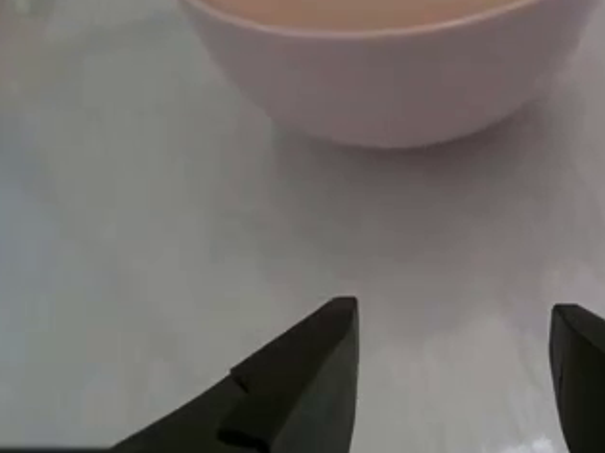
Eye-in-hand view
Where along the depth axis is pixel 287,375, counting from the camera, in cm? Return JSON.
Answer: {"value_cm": 7.6}
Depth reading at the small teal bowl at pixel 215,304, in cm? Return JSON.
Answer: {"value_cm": null}
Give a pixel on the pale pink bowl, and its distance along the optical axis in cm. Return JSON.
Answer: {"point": [394, 64], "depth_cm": 20.3}
